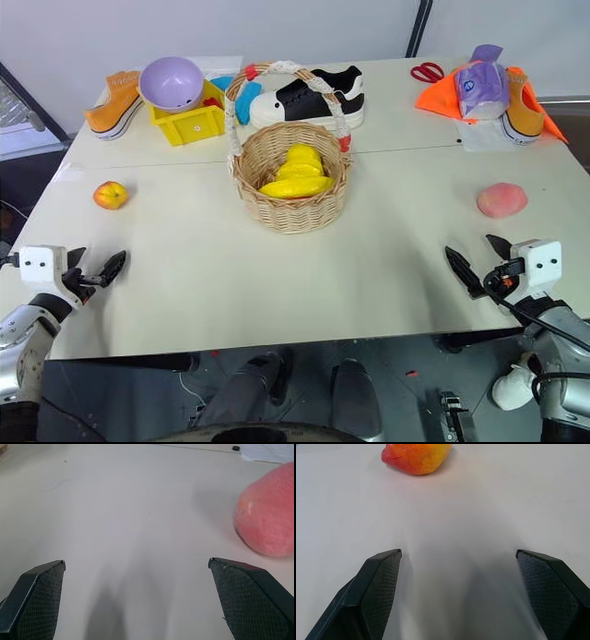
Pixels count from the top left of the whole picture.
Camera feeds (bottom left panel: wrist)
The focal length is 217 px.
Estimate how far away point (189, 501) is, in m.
0.215
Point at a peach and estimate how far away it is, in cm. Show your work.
Location: (268, 516)
Edges: (264, 475), (264, 555)
Apparent span = 555 - 475 = 80 px
Physical span ≈ 6.2 cm
Distance = focal length · physical span / apparent span = 217 · 6.2 / 80 = 16.8 cm
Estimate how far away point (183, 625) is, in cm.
13.0
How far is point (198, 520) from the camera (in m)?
0.199
